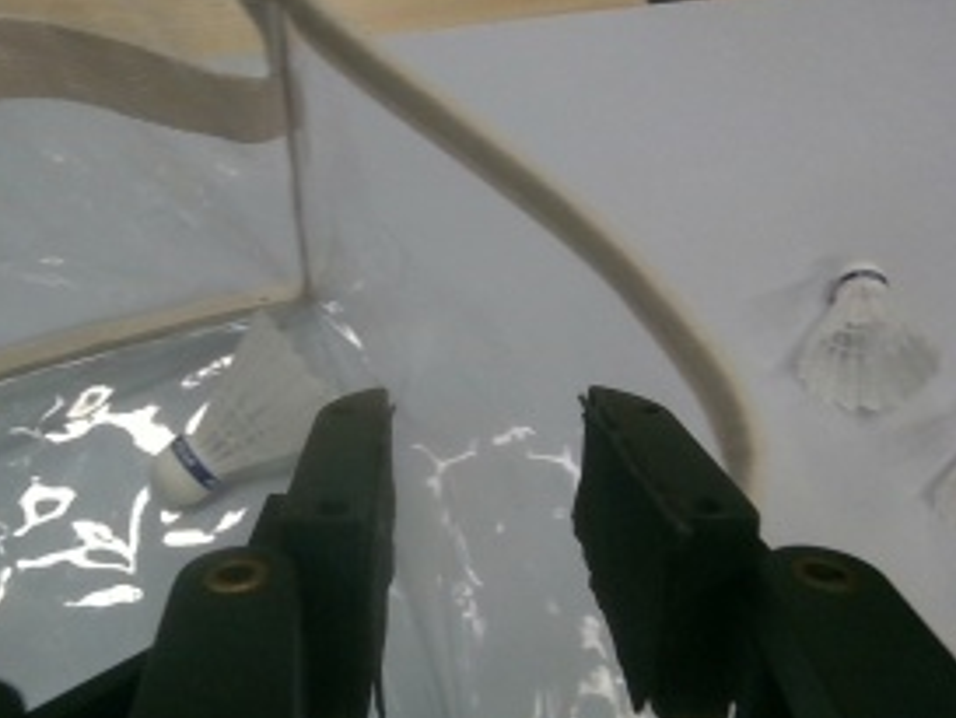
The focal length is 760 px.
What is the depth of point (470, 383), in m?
0.358
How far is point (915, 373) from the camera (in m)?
0.383
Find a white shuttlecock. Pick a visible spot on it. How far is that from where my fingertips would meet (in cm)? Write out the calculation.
Where the fingertips would meet: pixel (478, 456), depth ≈ 11.4 cm
White shuttlecock: pixel (870, 362), depth ≈ 40.4 cm
Ahead = object depth − fingertip depth = 40.4 − 11.4 = 29.0 cm
Right of the fingertips ≈ 23.5 cm
Down from the fingertips ≈ -3.1 cm
Straight-line distance = √(ahead² + right² + down²) = √(29.0² + 23.5² + (-3.1)²) = 37.5 cm
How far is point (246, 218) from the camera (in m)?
0.349
